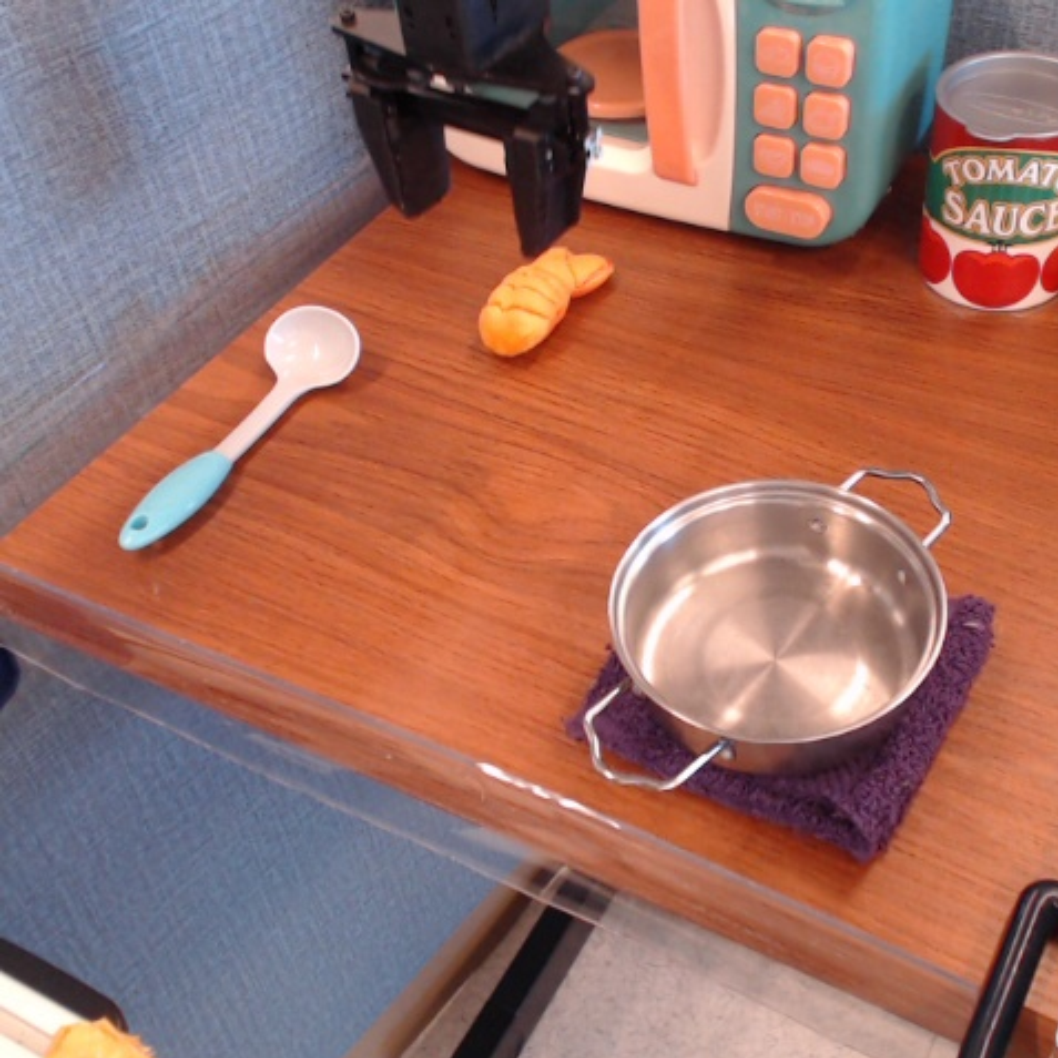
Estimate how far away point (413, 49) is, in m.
0.435
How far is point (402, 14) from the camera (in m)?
0.427
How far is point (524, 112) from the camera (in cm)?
44.8
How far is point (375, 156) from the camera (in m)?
0.475
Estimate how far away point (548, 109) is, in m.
0.436
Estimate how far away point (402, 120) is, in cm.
46.9
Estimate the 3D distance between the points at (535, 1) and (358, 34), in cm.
6.1
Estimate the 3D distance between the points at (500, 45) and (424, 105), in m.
0.039
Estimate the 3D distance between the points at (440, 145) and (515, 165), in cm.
6.4
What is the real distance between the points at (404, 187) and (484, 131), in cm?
4.6
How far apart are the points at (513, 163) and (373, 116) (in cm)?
5.8
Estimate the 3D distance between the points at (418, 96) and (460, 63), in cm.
3.5
